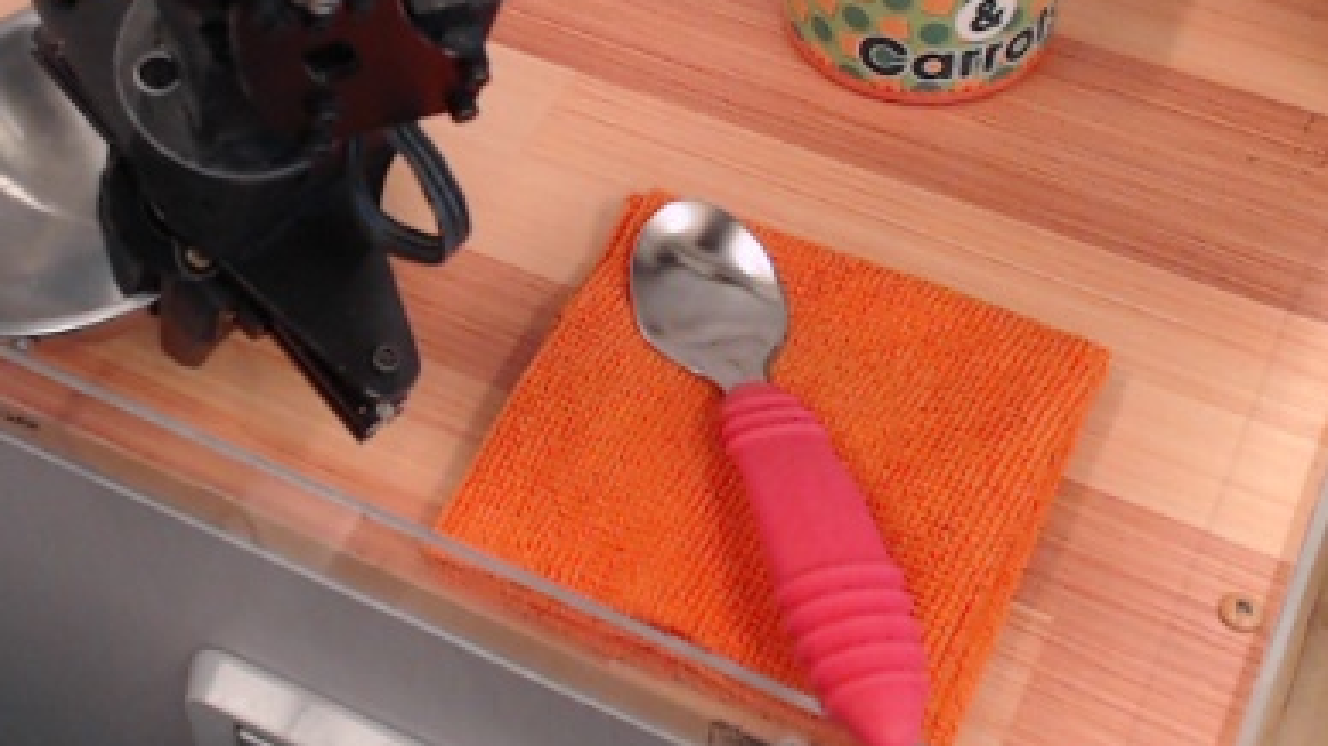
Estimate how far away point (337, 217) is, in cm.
37.6
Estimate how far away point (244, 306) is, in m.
0.38
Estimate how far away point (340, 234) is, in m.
0.38
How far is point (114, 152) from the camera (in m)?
0.39
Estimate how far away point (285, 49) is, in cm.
28.1
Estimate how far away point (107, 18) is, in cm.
38.2
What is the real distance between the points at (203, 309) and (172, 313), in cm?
2.1
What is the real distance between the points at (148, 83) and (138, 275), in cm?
9.4
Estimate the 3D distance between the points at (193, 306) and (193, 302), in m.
0.002
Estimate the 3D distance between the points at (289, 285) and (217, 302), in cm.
1.9
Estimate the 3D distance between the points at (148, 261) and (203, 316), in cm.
3.4
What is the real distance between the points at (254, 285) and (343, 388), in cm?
2.9
